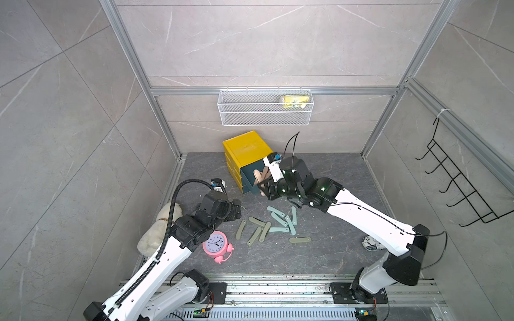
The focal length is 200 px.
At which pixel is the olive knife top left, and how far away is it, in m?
(258, 221), 0.939 m
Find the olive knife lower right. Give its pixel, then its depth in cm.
(293, 240), 88.2 cm
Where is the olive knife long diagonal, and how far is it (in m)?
(268, 225), 0.919 m
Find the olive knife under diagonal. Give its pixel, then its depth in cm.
(250, 241), 87.8 cm
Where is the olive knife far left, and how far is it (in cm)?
(237, 235), 89.3 cm
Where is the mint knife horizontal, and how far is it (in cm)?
(272, 229), 90.5 cm
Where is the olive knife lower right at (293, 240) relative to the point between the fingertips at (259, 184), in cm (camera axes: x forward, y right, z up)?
16.9, 15.0, -26.3
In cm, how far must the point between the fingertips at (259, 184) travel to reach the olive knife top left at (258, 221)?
29.9
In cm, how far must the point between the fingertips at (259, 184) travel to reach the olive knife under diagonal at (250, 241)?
31.9
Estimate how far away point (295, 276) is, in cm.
81.9
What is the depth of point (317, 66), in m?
0.861
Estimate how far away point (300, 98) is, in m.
0.854
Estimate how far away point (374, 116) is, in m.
1.062
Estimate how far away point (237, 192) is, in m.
1.050
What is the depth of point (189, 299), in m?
0.614
